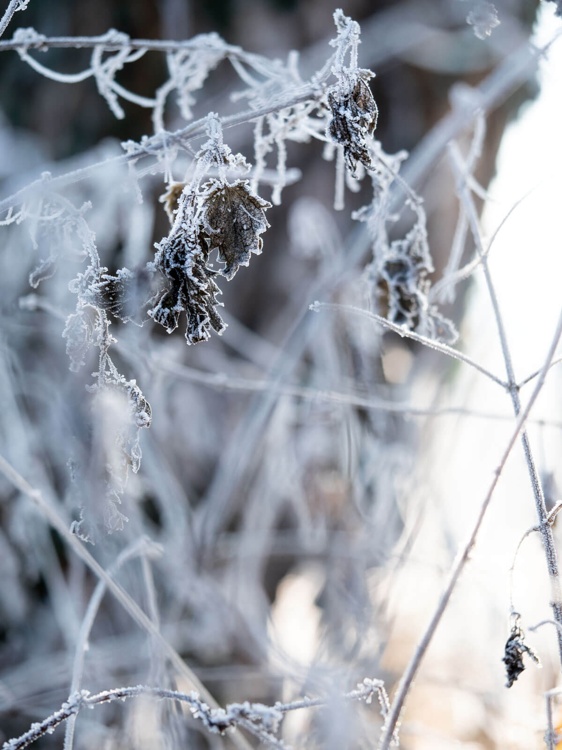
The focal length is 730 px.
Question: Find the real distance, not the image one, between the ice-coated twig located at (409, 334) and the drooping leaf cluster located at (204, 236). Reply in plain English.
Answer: About 83 millimeters, straight-line.

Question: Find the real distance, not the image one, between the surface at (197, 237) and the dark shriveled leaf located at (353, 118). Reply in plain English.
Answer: About 66 millimeters, straight-line.

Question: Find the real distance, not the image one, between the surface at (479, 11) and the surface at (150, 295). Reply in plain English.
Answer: About 168 millimeters, straight-line.

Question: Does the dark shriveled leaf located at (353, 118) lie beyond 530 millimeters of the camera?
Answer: No.

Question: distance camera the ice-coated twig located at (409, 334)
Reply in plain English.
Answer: It's 269 millimeters away.

